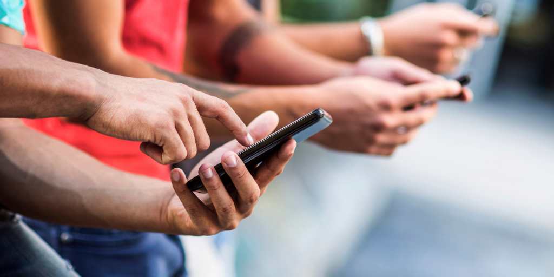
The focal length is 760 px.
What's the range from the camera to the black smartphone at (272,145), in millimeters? Roughly 652mm.
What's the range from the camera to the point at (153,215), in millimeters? Roughly 751mm.
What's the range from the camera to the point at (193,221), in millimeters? Roughly 709mm.
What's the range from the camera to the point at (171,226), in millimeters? Roughly 743mm.
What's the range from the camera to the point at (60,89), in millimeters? Roughly 583mm.
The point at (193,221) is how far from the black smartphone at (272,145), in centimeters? Best guess: 11.7cm.
